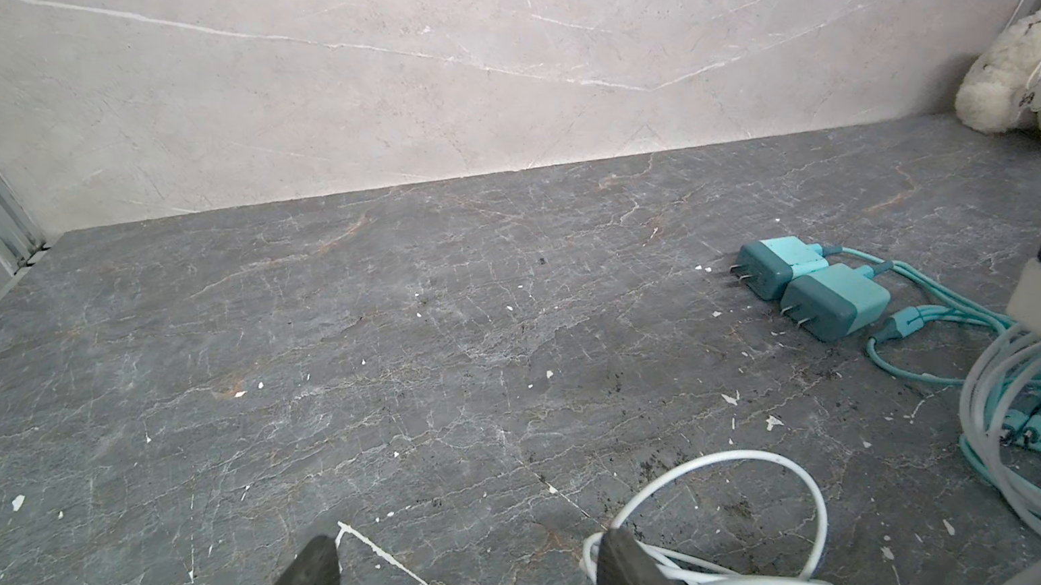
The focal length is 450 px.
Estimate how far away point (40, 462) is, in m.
0.290
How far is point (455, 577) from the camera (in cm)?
22.1
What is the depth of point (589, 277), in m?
0.378
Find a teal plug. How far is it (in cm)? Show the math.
Position in the image: (834, 298)
Opposite edges: (834, 264), (836, 340)
Size in the image = sqrt((836 - 834)**2 + (340 - 264)**2) = 76 px
True size ~ 5.3 cm
Depth = focal length * true size / size in the image = 450 * 5.3 / 76 = 31.4 cm
